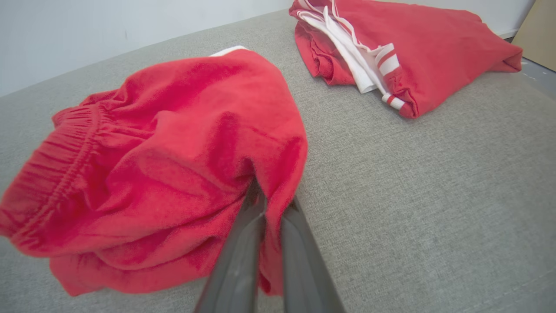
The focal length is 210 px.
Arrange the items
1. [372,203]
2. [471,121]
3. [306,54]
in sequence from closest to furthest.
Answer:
1. [372,203]
2. [471,121]
3. [306,54]

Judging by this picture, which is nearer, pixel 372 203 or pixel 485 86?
pixel 372 203

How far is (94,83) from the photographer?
0.263 metres

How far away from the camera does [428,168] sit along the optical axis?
13.9 cm

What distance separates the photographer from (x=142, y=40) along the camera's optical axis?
1.612 ft

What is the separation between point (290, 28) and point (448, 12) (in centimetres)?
18.2

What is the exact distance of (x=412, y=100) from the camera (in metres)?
0.153

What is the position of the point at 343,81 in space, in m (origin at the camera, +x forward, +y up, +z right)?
(0.185, 0.080, 0.057)

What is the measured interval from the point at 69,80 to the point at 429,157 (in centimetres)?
44.5

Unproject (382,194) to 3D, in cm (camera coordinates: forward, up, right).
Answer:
(13.3, -1.3, 6.5)

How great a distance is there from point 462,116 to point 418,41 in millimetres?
78

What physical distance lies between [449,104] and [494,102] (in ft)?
0.132

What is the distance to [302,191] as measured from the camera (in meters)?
0.140

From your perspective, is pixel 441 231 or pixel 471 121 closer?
pixel 441 231

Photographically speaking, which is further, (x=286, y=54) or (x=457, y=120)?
(x=286, y=54)

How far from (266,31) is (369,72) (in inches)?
7.02

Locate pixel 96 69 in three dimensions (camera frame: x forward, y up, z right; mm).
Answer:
(302, 153, -267)

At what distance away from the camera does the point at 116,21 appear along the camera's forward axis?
0.454 metres

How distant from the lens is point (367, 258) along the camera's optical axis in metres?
0.116

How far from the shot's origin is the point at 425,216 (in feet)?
0.407

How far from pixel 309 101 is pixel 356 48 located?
6.8 centimetres

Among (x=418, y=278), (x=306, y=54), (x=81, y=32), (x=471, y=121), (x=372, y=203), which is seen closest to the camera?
(x=418, y=278)

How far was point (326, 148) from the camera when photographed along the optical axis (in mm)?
156
